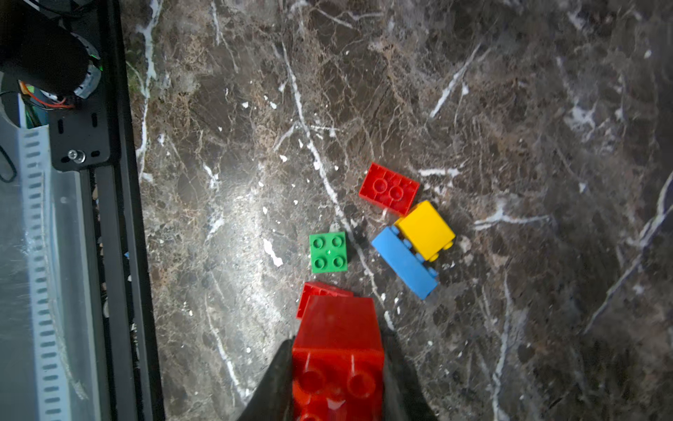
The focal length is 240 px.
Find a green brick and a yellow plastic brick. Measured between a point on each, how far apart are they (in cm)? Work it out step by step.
Green brick: pixel (328, 244), depth ≈ 20.5 cm
Yellow plastic brick: pixel (424, 228), depth ≈ 20.6 cm
Difference across the image ≈ 8.5 cm
Depth difference = 20.6 - 20.5 = 0.1 cm
Total distance = sqrt(difference across the image^2 + depth difference^2) = sqrt(8.5^2 + 0.1^2) = 8.5 cm
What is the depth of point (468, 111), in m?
0.24
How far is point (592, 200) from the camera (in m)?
0.23
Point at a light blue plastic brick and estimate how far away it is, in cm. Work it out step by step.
Position in the image: (419, 276)
Edges: (380, 233), (432, 290)
Apparent size = sqrt((432 - 380)^2 + (290 - 233)^2) = 77 px
Physical size ≈ 6.3 cm
Distance = focal length * physical size / apparent size = 240 * 6.3 / 77 = 19.6 cm
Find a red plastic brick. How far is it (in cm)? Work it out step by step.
Position in the image: (389, 190)
Edges: (364, 179), (412, 200)
Apparent size = sqrt((412 - 364)^2 + (200 - 179)^2) = 52 px
Physical size ≈ 4.8 cm
Distance = focal length * physical size / apparent size = 240 * 4.8 / 52 = 22.2 cm
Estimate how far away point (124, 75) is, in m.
0.27
